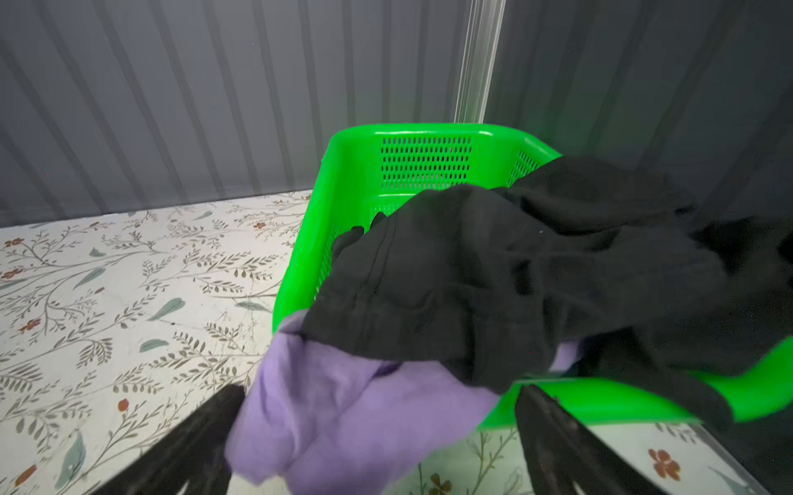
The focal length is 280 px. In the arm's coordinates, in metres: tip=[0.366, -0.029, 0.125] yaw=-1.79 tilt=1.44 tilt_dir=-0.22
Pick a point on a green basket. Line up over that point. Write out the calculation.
Green basket: pixel (384, 162)
Where the gripper would land: (380, 406)
Error right in the picture ≈ 0.007 m
Error up in the picture ≈ 0.341 m
Picture right, in the arm's axes = (cos(yaw), sin(yaw)) = (cos(-1.79), sin(-1.79)) = (-0.217, -0.976)
Picture up, in the arm's axes = (-sin(yaw), cos(yaw)) = (0.976, -0.217)
Move = error right * picture right + error up * picture up = 0.007 * (-0.217, -0.976) + 0.341 * (0.976, -0.217) = (0.331, -0.081) m
Goal = tip + move = (0.366, -0.029) + (0.331, -0.081) = (0.697, -0.110) m
Length of the move = sqrt(0.331^2 + (-0.081)^2) = 0.341 m
Lined up before the move (within 0.02 m)? 0.341 >= 0.02, so no
